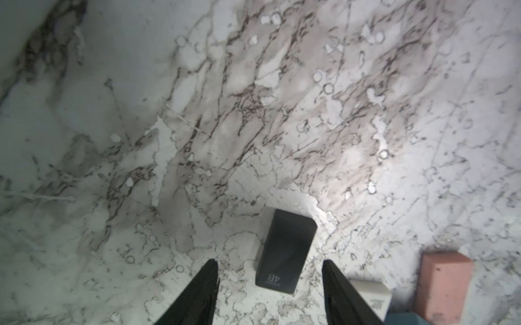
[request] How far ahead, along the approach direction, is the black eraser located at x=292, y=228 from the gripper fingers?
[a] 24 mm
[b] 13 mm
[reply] b
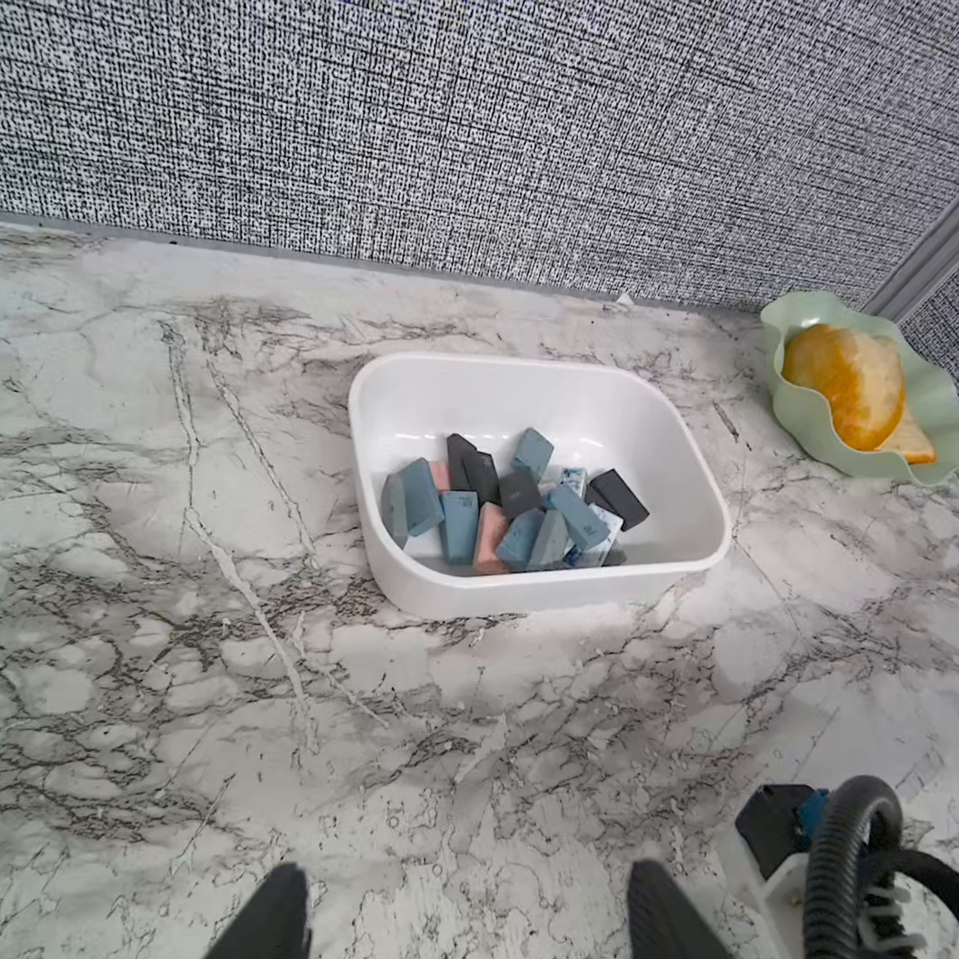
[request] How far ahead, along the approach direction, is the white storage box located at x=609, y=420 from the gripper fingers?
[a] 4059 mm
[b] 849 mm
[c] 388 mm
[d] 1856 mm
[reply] c
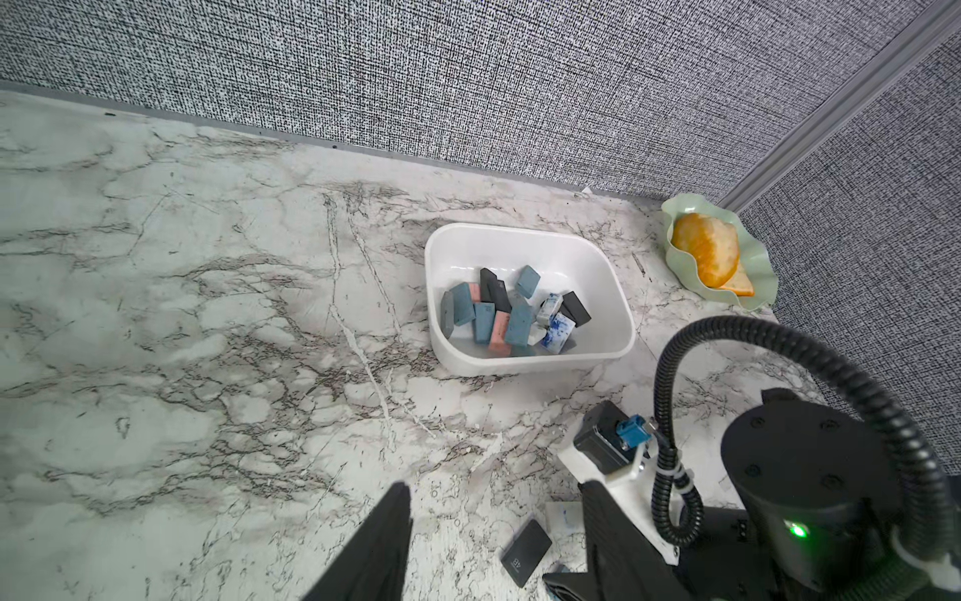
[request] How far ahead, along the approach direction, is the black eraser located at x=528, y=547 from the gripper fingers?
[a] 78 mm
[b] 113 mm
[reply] b
